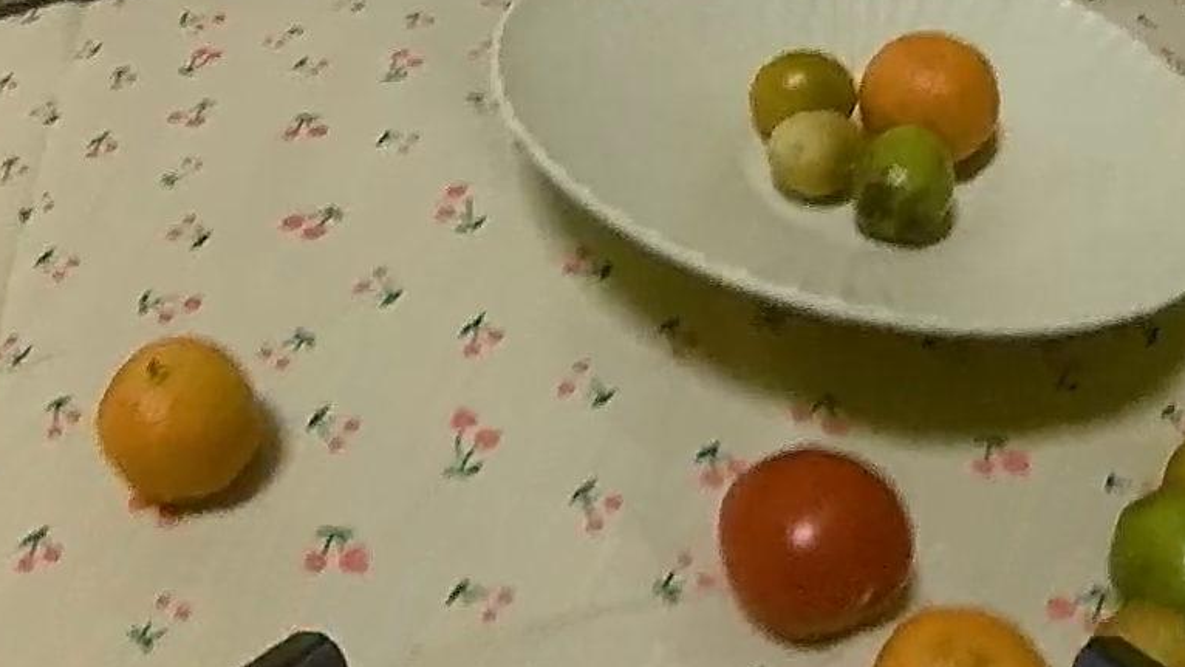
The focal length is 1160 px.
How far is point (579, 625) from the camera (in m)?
0.221
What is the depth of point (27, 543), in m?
0.216
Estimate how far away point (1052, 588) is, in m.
0.240
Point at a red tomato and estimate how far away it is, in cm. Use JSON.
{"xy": [812, 545], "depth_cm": 21.0}
